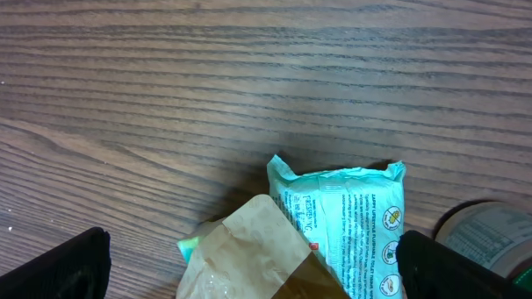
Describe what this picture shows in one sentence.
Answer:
Seen from above, a teal packet, a tan and brown item and a dark round object sit on a wood-grain surface, with dark gripper fingers at the lower edges.
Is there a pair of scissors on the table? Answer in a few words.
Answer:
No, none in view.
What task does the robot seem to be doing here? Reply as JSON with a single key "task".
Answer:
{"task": "reaching toward a group of packaged items on a table, possibly to pick one up"}
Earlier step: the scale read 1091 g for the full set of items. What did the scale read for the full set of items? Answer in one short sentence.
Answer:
The scale read 1091 g.
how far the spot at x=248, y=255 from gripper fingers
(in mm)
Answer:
53
